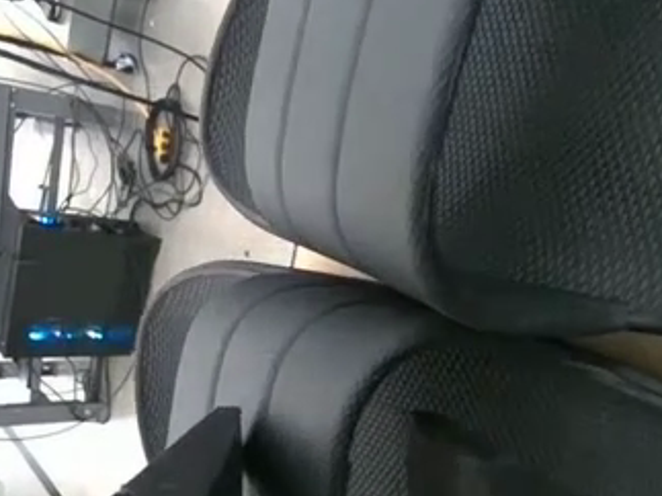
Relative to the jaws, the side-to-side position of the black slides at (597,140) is 3.6 centimeters to the right.
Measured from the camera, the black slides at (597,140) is 9.4 centimeters away.
